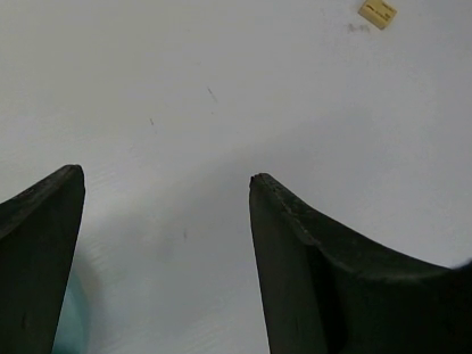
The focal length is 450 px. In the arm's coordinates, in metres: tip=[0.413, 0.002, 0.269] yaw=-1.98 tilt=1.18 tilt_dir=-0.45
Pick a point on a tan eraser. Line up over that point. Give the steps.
Tan eraser: at (375, 10)
Going straight down, the gripper lands at: (148, 232)
Error right in the picture ≈ 0.228 m
Error up in the picture ≈ 0.226 m
Picture right, in the arm's axes = (cos(yaw), sin(yaw)) = (cos(-1.98), sin(-1.98)) = (-0.398, -0.917)
Picture up, in the arm's axes = (-sin(yaw), cos(yaw)) = (0.917, -0.398)
Move = error right × picture right + error up × picture up = 0.228 × (-0.398, -0.917) + 0.226 × (0.917, -0.398) = (0.116, -0.299) m
New position = tip + move = (0.413, 0.002) + (0.116, -0.299) = (0.529, -0.297) m
Distance to move = √(0.116² + (-0.299)²) = 0.321 m
Lined up before the move (within 0.02 m)? 0.321 ≥ 0.02, so no
